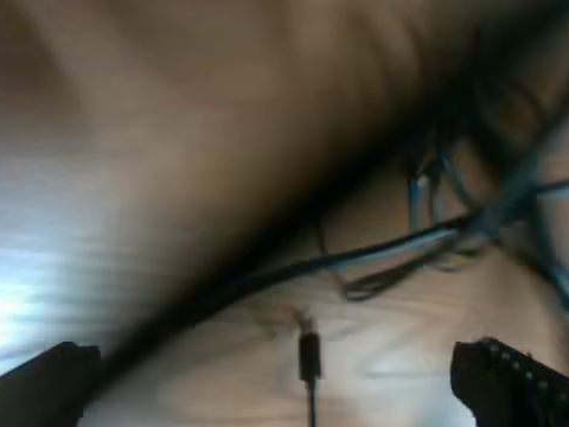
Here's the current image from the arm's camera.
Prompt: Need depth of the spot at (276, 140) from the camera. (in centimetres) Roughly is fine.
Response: 21 centimetres

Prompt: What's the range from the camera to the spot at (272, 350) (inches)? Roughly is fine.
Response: 10 inches

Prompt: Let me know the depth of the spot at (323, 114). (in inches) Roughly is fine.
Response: 9 inches

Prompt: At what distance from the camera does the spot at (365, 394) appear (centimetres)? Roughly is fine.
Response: 37 centimetres

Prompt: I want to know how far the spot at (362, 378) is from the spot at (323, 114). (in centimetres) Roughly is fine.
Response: 25 centimetres

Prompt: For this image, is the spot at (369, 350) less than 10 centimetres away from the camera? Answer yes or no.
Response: no

